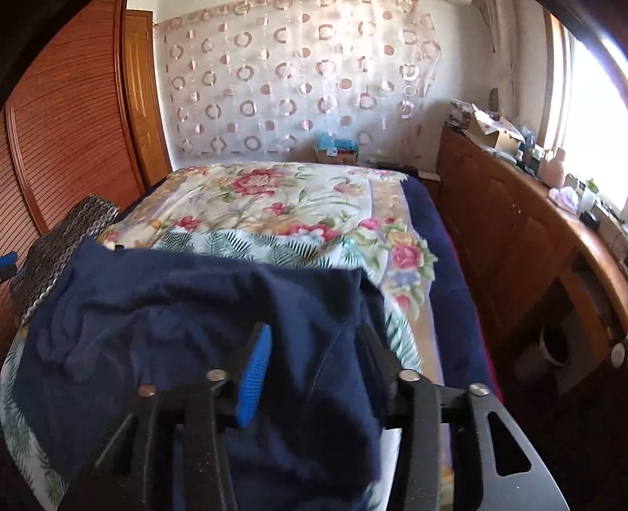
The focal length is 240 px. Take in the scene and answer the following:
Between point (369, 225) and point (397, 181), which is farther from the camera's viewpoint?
point (397, 181)

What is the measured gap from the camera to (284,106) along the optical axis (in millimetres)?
1513

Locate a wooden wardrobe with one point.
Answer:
[67,129]

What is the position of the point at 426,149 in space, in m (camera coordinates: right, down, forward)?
(0.900, -0.946, 1.633)

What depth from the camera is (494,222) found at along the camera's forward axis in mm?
1015

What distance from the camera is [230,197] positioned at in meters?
0.96

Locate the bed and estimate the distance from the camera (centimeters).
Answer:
(274, 204), 91.3 centimeters

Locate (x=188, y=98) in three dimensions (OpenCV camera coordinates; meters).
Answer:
(-0.994, -1.362, 1.415)

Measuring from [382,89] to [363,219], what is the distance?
49.61 inches

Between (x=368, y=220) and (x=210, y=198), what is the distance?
66.4 cm

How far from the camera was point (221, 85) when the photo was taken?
1.37 metres

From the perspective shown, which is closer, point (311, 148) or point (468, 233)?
point (468, 233)

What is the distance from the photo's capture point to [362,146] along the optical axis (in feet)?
5.53

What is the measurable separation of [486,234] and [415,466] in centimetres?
141.3

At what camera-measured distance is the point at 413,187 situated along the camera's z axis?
1.08m

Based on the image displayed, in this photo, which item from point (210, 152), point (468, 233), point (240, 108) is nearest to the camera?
point (468, 233)

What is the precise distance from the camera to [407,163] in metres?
1.73

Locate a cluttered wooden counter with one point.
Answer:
(530,219)

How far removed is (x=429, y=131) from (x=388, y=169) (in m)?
0.50

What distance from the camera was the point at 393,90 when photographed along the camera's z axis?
1.35 metres
